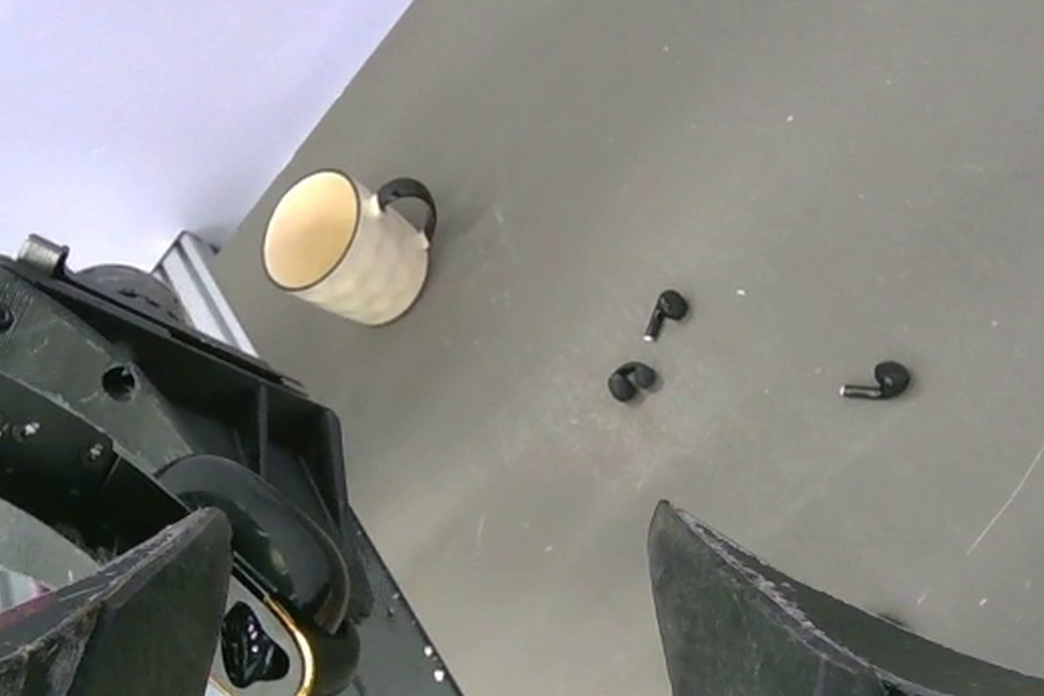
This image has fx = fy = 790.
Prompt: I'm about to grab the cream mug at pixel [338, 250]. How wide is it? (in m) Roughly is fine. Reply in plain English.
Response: The width of the cream mug at pixel [338, 250] is 0.11 meters.

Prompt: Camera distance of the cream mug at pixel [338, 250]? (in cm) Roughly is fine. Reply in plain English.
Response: The z-distance from the camera to the cream mug at pixel [338, 250] is 53 centimeters.

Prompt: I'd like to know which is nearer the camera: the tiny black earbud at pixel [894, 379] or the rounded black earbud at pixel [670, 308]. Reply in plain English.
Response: Comparing the tiny black earbud at pixel [894, 379] with the rounded black earbud at pixel [670, 308], the nearer to the camera is the tiny black earbud.

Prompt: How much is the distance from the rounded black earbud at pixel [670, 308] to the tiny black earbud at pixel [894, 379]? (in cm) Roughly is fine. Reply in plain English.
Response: The direct distance between the rounded black earbud at pixel [670, 308] and the tiny black earbud at pixel [894, 379] works out to 13 centimeters.

